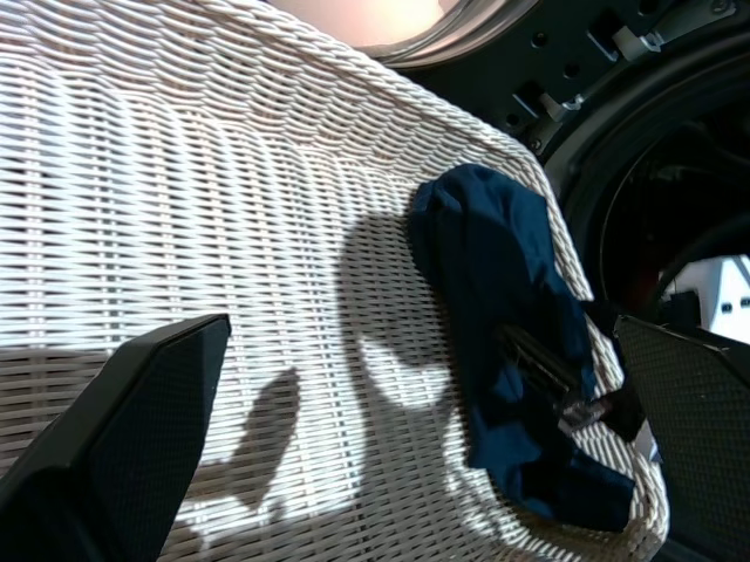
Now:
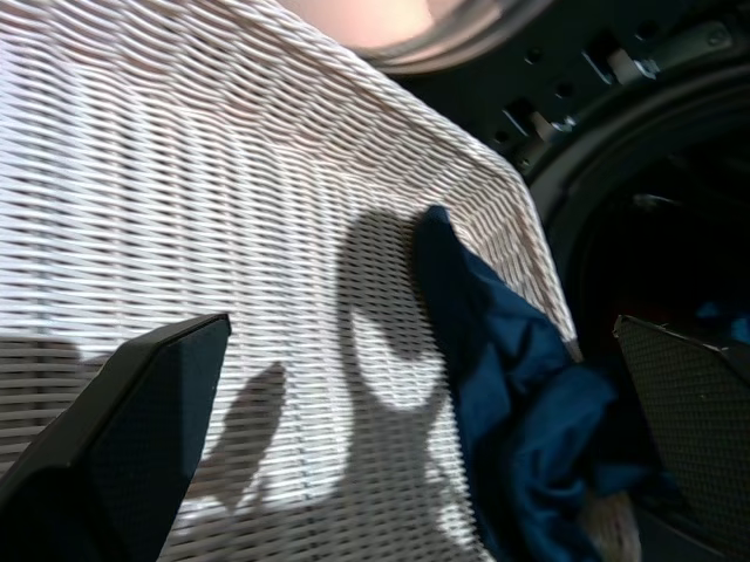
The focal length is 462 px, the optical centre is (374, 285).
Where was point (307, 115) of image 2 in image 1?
[326, 116]
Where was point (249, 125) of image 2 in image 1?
[272, 130]
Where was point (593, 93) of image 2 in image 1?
[600, 70]
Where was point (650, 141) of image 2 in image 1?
[660, 113]
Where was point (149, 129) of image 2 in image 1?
[185, 142]
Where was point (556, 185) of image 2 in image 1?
[568, 162]
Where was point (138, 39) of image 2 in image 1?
[172, 62]
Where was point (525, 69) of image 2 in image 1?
[531, 53]
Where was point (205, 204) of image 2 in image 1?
[240, 206]
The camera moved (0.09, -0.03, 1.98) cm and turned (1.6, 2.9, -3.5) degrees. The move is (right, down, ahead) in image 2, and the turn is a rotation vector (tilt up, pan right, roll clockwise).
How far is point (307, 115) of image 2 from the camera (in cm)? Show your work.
Same point in image 1: (326, 116)
Lens distortion: small
With the camera's turn undone = (326, 116) rotated by (-1.6, -2.9, 3.5) degrees = (313, 126)
Shift in y = 126 - 115 = 11 px
Pixels from centre = 126 - 285 = -159 px
Depth = (focal length * move down - pixels from centre * move ahead) / shift = (462 * (-0.03) - (-159) * 1.98) / 11 = (-13.86 - (-314.82)) / 11 = 300.96 / 11 = 27.4 cm
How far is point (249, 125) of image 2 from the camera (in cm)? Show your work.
Same point in image 1: (272, 130)
Lens distortion: small
With the camera's turn undone = (272, 130) rotated by (-1.6, -2.9, 3.5) degrees = (258, 136)
Shift in y = 136 - 125 = 11 px
Pixels from centre = 136 - 285 = -149 px
Depth = (focal length * move down - pixels from centre * move ahead) / shift = (462 * (-0.03) - (-149) * 1.98) / 11 = (-13.86 - (-295.02)) / 11 = 281.16 / 11 = 25.6 cm
